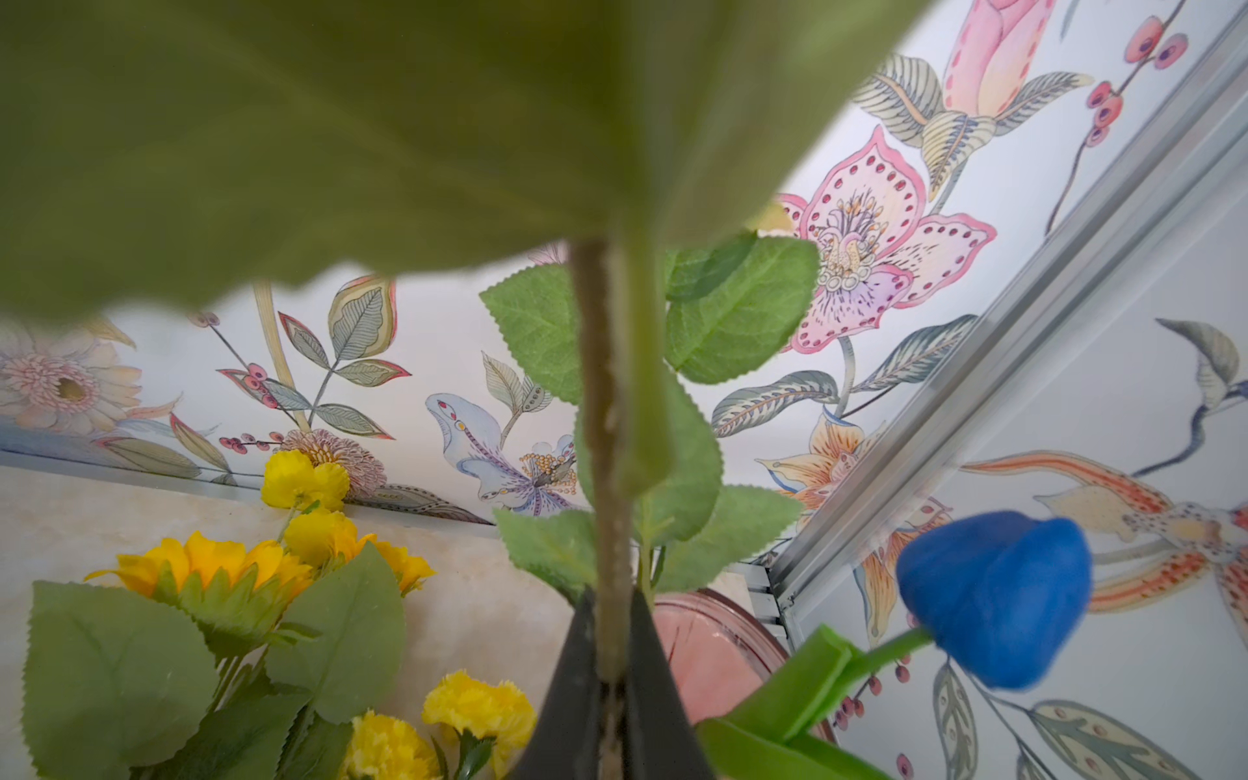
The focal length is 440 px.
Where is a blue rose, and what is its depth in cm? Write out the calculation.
Pixel: (994, 578)
Edges: (946, 650), (1041, 521)
Size in pixels = sqrt((1041 - 946)^2 + (650 - 521)^2) = 160 px
Real size ≈ 3.8 cm
Depth = focal length * real size / size in pixels = 440 * 3.8 / 160 = 10.4 cm
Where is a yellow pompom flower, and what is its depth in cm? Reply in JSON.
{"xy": [301, 483], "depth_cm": 36.5}
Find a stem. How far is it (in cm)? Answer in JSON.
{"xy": [847, 348], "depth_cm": 32.9}
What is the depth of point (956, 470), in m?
0.348
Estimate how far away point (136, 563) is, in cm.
22.0
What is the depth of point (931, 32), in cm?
22.3
